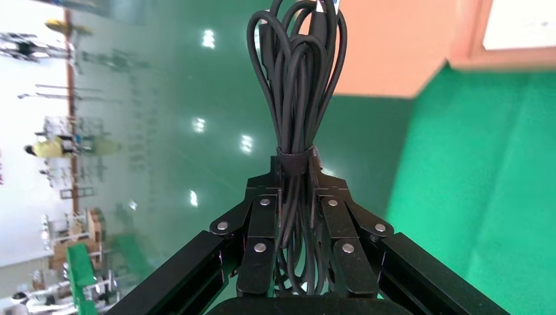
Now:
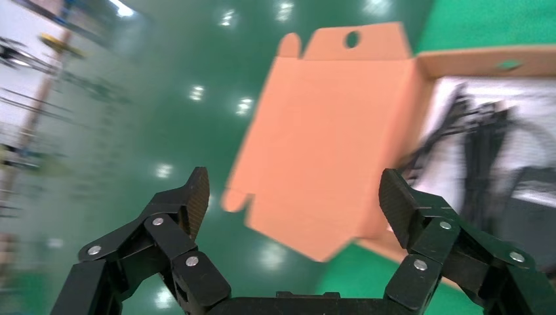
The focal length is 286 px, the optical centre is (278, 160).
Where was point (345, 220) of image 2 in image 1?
[433, 45]
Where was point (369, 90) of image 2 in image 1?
out of view
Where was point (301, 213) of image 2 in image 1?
[379, 60]
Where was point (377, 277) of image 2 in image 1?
[475, 100]
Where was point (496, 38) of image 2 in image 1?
out of view
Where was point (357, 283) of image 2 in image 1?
[452, 114]
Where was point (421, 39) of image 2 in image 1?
out of view
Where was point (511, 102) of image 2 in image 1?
out of view
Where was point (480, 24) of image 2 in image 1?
out of view
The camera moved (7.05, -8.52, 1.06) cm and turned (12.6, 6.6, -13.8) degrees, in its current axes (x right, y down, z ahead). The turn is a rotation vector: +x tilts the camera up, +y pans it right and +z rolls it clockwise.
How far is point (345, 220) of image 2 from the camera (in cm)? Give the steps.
Match in image 1: (433, 45)
Lens distortion: small
With the camera's turn undone = (433, 45) rotated by (-12.6, -6.6, 13.8) degrees = (400, 149)
Shift in y = 149 - 220 = -71 px
Pixels from centre = 149 - 160 = -11 px
Depth = (focal length · move down - pixels from centre · move ahead) / shift = (286 · (-8.52) - (-11) · 1.06) / (-71) = (-2436.72 - (-11.66)) / (-71) = -2425.06 / (-71) = 34.2 cm
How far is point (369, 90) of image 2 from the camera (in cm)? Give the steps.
Match in image 1: out of view, so can't triangulate
Depth by eye ≈ 36.4 cm
